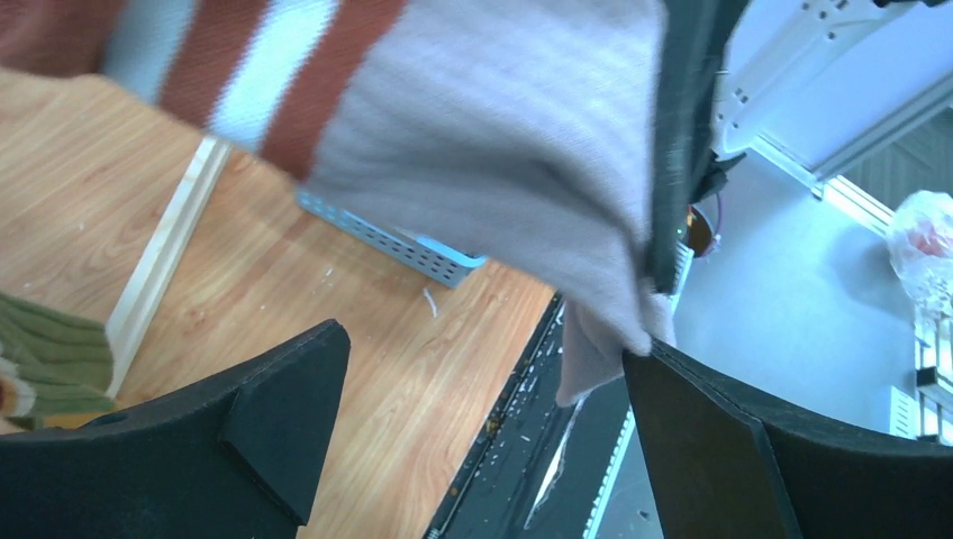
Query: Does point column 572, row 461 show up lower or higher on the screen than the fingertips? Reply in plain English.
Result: In the photo, point column 572, row 461 appears lower than the fingertips.
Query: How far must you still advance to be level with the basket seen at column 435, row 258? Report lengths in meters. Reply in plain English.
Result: In the pointing direction, the distance still to close between the jaws and the basket seen at column 435, row 258 is 0.240 meters.
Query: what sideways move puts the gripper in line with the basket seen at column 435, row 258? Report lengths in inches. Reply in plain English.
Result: Lining my fingers up with the basket seen at column 435, row 258 takes a sideways move of 2.1 inches left.
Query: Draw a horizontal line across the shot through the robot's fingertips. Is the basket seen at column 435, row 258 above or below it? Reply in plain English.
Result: In the shot, the basket seen at column 435, row 258 is above the robot's fingertips.
